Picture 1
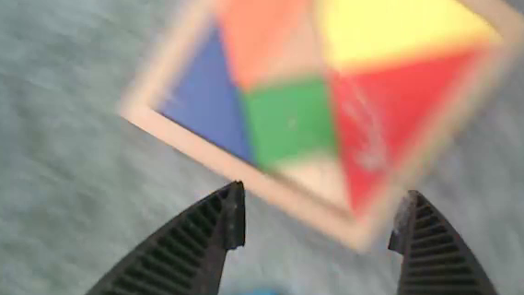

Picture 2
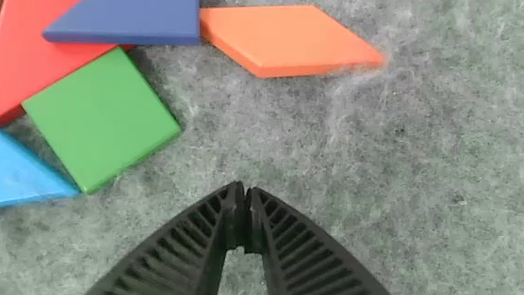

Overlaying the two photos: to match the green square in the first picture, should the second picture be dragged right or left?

right

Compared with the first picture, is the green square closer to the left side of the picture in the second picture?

yes

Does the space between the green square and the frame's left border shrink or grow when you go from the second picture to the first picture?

grow

